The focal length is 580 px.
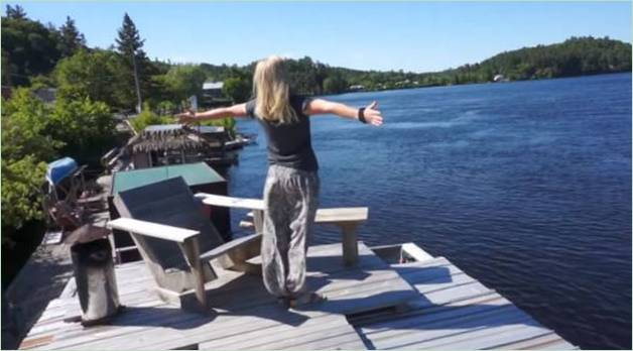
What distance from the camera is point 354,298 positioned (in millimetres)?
4887

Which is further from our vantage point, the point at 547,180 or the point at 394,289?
the point at 547,180

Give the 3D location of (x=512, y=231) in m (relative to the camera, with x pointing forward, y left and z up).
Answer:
(15.59, -5.31, -1.52)

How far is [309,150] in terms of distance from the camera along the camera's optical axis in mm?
4352

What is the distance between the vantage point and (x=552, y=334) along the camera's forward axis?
15.5 ft

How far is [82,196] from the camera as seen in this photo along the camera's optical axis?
18828 millimetres

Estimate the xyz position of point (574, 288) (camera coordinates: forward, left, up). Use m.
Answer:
(11.84, -5.30, -2.33)

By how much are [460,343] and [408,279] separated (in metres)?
1.32

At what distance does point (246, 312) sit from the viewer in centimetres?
469

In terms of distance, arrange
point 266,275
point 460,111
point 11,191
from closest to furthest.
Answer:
point 266,275 < point 11,191 < point 460,111

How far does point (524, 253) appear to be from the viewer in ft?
45.4

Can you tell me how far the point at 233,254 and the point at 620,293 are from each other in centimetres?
937

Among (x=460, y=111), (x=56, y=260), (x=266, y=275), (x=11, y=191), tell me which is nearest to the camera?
(x=266, y=275)

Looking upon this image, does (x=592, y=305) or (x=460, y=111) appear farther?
(x=460, y=111)

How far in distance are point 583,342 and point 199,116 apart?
8.14m

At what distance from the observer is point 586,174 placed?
22.1 metres

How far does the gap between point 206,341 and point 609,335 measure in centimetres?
829

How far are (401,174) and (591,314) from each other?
15129mm

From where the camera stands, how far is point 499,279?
1244 centimetres

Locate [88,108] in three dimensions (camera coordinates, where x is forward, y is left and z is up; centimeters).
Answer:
(3331, 1322, 388)

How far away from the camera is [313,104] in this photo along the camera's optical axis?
4.04 m

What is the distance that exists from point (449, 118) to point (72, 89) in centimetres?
3303

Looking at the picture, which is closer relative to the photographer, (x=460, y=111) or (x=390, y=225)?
(x=390, y=225)
